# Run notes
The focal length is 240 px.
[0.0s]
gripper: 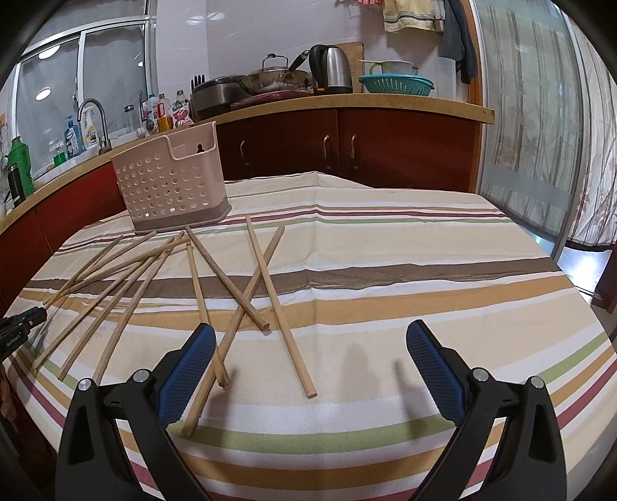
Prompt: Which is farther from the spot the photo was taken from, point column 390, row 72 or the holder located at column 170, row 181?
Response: Point column 390, row 72

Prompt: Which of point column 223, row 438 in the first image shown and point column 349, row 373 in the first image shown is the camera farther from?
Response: Point column 349, row 373 in the first image shown

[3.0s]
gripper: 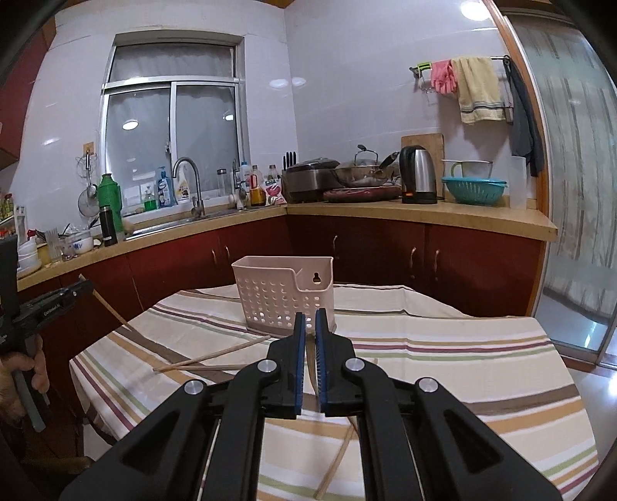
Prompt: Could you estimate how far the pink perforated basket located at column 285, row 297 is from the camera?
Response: Approx. 16.2 inches

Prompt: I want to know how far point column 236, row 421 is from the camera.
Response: Approx. 2.1 inches

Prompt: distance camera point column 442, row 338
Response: Approx. 14.5 inches

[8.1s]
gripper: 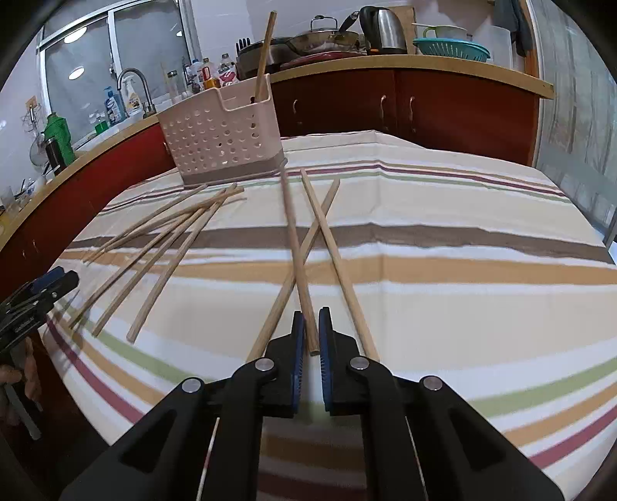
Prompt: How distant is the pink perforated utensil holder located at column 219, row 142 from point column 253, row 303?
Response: Approx. 9.9 inches

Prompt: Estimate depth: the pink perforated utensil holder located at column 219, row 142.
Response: Approx. 11.3 inches

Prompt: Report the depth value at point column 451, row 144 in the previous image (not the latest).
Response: Approx. 36.8 inches

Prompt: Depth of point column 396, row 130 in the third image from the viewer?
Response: Approx. 21.8 inches

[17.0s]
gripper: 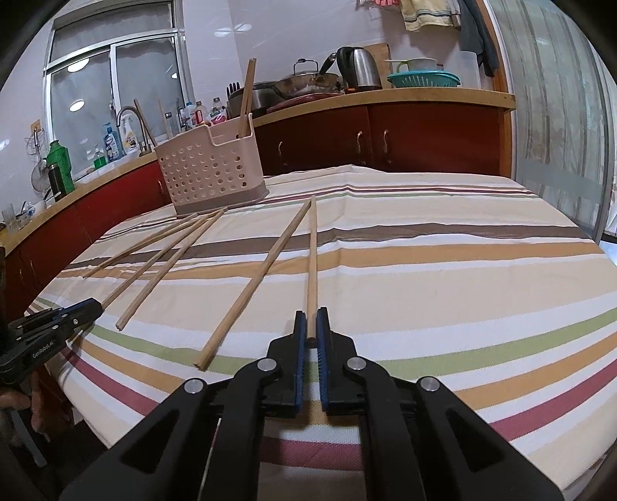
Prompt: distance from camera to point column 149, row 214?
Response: Approx. 20.7 inches

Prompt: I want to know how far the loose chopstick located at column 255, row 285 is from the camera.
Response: Approx. 6.8 inches

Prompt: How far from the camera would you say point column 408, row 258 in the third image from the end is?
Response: Approx. 28.6 inches

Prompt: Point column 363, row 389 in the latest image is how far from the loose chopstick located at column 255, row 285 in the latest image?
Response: Approx. 4.7 inches

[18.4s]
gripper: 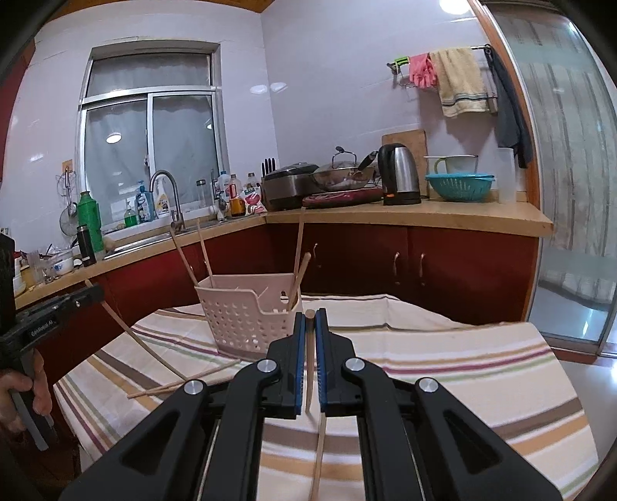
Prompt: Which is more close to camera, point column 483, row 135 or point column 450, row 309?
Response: Point column 450, row 309

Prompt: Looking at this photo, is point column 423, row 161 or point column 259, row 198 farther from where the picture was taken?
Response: Point column 259, row 198

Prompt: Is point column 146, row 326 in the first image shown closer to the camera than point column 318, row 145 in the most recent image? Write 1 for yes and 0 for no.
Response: 1

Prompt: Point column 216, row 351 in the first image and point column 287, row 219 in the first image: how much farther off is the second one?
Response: Approx. 6.3 inches

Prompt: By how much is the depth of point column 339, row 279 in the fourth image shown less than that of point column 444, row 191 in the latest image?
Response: 24.4 inches

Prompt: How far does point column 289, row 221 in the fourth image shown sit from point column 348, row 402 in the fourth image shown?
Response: Approx. 8.7 inches

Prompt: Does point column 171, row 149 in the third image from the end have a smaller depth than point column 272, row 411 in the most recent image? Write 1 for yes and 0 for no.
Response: 0

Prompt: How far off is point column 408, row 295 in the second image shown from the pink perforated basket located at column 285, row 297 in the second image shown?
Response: Approx. 13.4 inches

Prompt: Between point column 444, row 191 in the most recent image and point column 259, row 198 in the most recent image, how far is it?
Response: Approx. 39.5 inches

